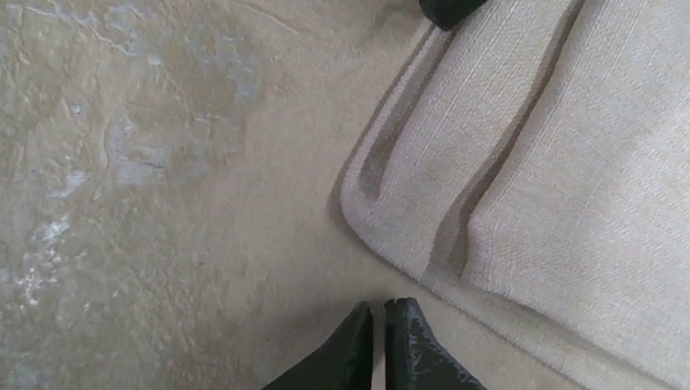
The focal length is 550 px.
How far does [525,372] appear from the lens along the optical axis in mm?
157

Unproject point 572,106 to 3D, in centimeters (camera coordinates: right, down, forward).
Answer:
(6.8, -2.6, 15.5)

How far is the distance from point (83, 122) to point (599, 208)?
0.466 feet

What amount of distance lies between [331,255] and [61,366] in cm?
7.1

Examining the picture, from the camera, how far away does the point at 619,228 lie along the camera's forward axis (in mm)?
159

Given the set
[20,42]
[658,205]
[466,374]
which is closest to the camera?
[466,374]

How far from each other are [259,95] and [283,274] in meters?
0.047

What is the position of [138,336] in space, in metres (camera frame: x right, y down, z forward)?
(-0.051, 0.036, 0.143)

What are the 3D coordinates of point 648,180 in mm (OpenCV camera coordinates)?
(95, -5, 159)

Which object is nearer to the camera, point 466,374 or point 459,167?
point 466,374

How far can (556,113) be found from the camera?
155mm

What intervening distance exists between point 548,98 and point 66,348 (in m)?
0.144

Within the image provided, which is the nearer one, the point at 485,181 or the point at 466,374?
the point at 466,374

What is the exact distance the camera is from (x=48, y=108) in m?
0.139

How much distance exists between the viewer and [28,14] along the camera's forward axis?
5.41 inches

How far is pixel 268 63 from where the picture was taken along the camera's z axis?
14.5 cm

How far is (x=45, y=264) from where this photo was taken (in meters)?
0.140

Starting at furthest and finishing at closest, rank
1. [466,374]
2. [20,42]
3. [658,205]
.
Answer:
[658,205], [20,42], [466,374]

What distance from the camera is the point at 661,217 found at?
0.160m

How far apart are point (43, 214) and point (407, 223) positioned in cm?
9.0

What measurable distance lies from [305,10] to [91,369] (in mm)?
105

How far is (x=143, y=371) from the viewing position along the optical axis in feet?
0.472

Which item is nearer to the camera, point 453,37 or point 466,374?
point 466,374
